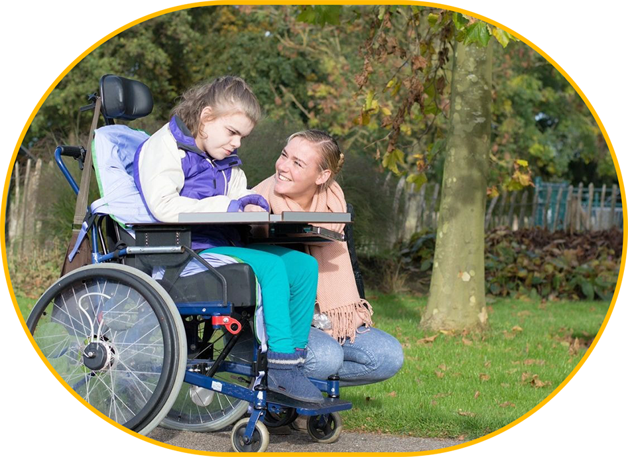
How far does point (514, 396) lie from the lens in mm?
5121

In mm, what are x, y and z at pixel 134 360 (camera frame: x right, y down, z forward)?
(-786, 579, 3523)

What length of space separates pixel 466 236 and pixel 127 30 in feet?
36.4

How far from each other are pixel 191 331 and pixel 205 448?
591 millimetres

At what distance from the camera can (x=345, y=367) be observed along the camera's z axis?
3988 millimetres

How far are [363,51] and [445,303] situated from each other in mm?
2397

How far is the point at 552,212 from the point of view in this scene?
16453mm

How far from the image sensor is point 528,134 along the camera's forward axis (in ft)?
67.4

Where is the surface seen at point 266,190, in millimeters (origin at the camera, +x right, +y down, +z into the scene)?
(-235, -188, 4000)

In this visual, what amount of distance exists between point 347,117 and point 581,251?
5.80 meters

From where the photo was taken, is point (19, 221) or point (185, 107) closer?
point (185, 107)

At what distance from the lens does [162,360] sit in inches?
134

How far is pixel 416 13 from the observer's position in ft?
21.0

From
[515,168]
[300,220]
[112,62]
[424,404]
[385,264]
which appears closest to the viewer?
[300,220]

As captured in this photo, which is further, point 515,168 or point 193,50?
point 193,50

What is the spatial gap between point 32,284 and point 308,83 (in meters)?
7.99

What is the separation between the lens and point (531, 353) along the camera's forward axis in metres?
6.54

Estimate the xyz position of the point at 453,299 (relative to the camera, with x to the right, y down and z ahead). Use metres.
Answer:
(1.24, 0.63, 7.14)

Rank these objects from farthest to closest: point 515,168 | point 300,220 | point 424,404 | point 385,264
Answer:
point 385,264 > point 515,168 > point 424,404 > point 300,220

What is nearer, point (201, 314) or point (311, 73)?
point (201, 314)

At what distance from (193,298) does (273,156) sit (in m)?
5.61

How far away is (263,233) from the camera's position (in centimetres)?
398

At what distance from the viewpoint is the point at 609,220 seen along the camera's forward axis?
1734 centimetres
